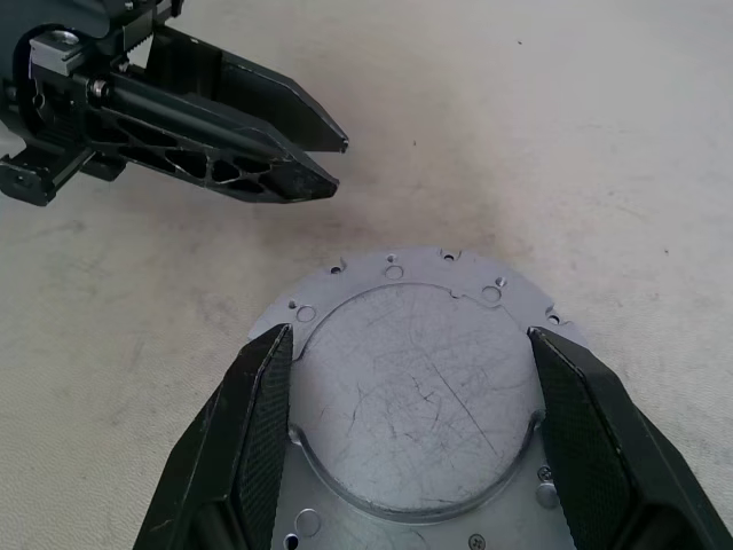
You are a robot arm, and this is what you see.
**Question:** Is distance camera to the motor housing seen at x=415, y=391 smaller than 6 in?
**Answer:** Yes.

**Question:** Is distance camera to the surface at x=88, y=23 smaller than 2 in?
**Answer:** No.

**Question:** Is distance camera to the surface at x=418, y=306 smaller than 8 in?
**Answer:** Yes.

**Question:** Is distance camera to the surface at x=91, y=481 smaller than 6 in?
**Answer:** Yes.

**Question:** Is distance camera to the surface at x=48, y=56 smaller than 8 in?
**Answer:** Yes.

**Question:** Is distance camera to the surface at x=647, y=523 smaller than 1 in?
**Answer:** No.

